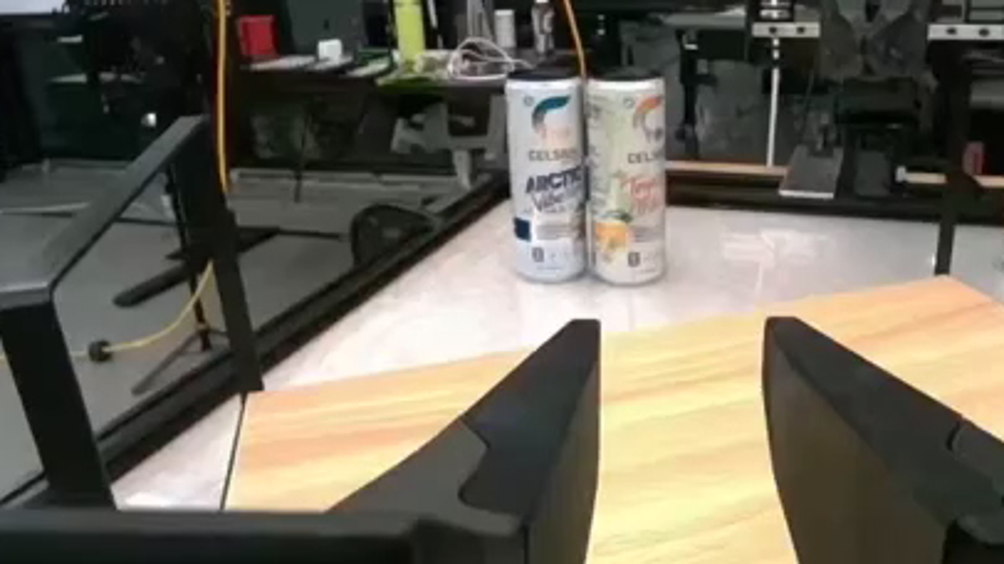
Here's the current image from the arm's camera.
**Does the white can @ x=537, y=90 stretch wider than 2.9 cm? Format: JSON**
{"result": true}

**What length does the white can @ x=537, y=90 have (centimetres)? A rough figure will do. Format: JSON**
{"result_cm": 16}

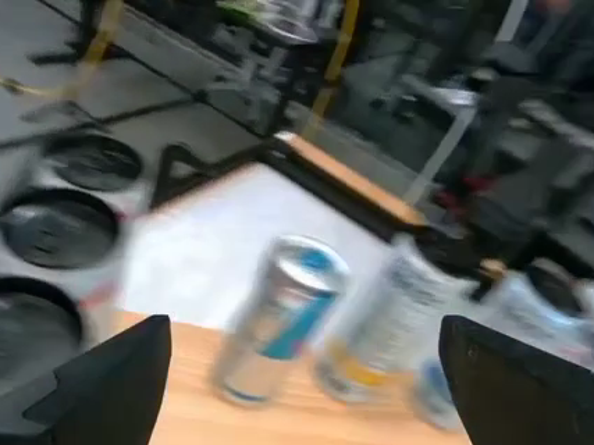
**Does the silver-and-blue can @ x=305, y=273 stretch wider than 3 cm? Format: JSON**
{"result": true}

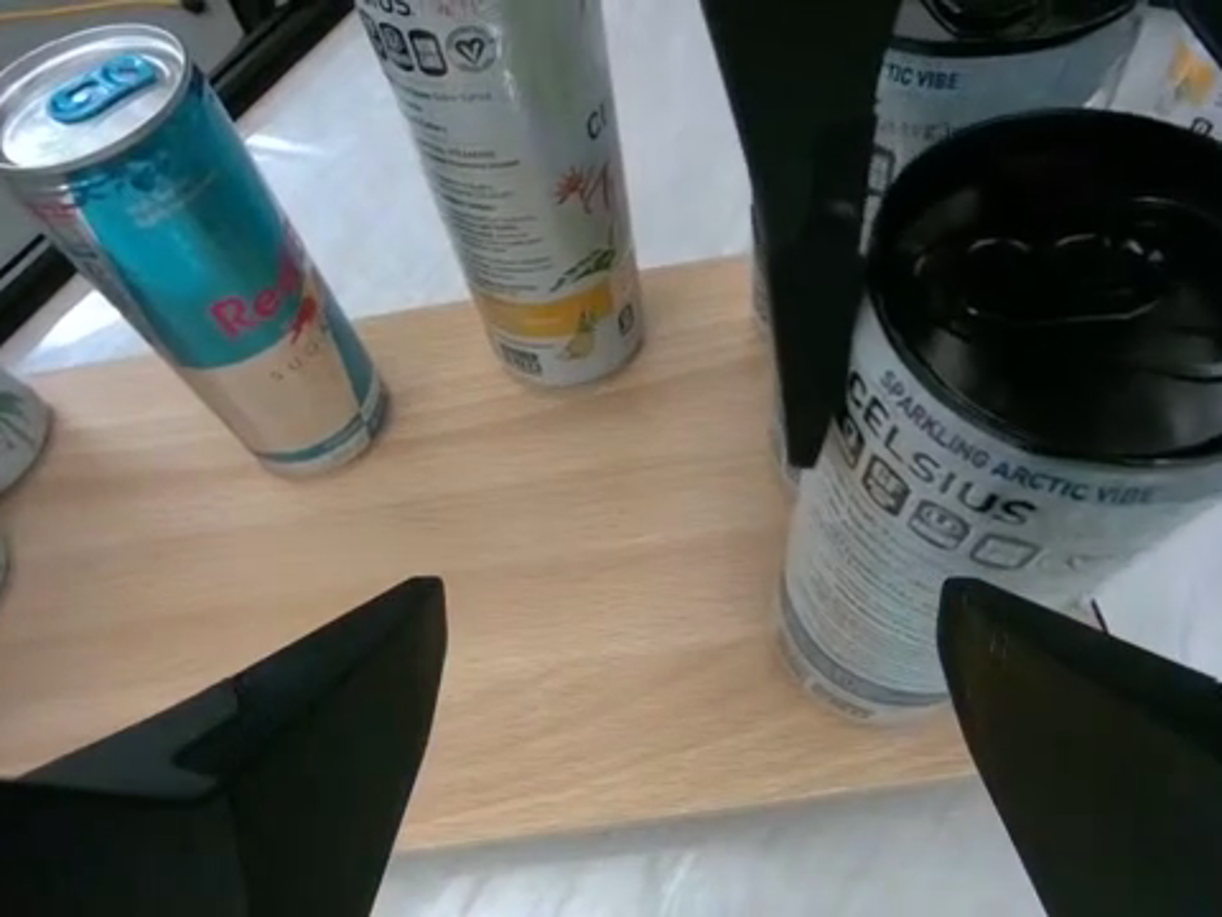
**Does the blue Red Bull can @ x=103, y=136 stretch wider than 3 cm? Format: JSON**
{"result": true}

